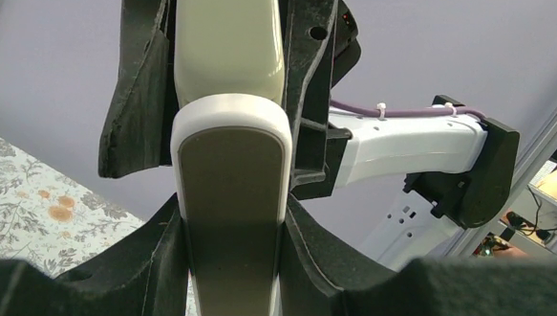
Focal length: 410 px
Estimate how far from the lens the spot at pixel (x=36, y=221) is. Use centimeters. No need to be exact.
61 cm
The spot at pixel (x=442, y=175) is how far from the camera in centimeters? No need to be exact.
47 cm
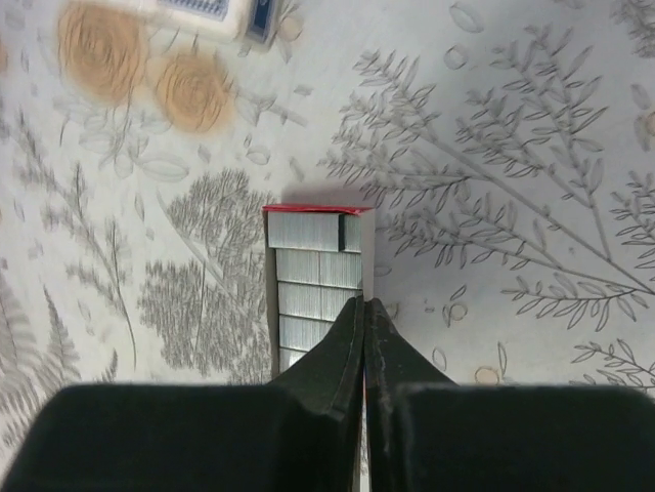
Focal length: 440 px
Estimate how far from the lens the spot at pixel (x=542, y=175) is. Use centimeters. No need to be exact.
13 cm
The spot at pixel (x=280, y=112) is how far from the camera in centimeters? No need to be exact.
16 cm
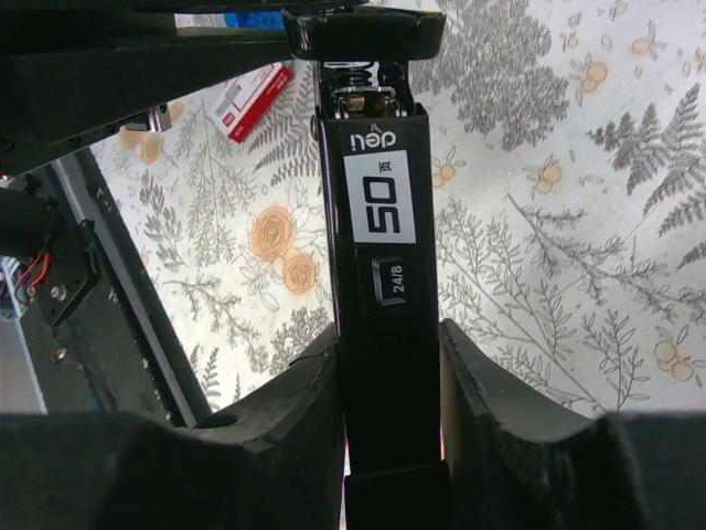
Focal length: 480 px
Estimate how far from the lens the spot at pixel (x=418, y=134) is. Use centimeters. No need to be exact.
10 cm
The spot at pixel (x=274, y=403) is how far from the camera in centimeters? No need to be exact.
8 cm
